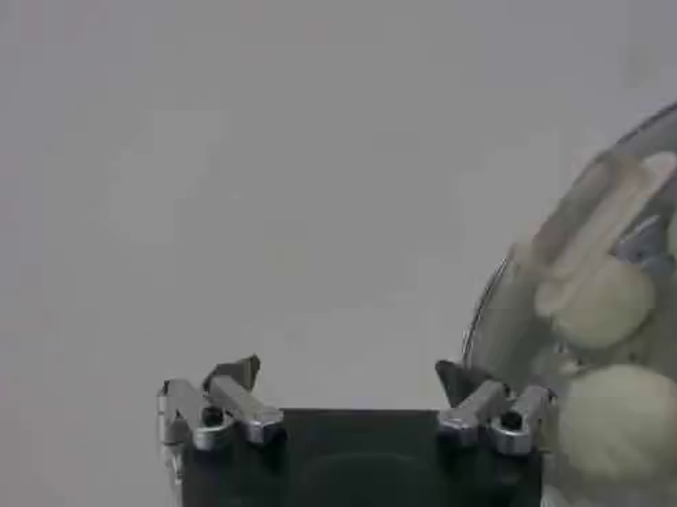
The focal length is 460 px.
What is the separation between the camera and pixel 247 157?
58.8 centimetres

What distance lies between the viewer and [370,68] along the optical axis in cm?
59.0

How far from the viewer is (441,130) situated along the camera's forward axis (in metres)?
0.61

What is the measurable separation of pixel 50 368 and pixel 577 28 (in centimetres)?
84.1

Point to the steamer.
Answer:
(495, 298)

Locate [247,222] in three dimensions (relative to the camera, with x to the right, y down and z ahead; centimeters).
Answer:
(-12.0, -4.1, 59.8)

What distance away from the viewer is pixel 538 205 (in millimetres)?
633

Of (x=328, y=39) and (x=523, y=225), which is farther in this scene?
(x=523, y=225)

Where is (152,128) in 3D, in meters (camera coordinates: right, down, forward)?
(-0.237, -0.159, 0.572)

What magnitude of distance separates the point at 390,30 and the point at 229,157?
0.27 metres

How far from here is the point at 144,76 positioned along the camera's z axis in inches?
22.20

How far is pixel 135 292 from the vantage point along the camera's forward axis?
59.6 centimetres

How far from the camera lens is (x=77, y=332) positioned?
0.59 m

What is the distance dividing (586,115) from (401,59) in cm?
26.6

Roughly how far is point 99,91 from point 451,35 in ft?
1.50

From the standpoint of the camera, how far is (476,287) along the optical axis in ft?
2.08

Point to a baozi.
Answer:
(619,419)
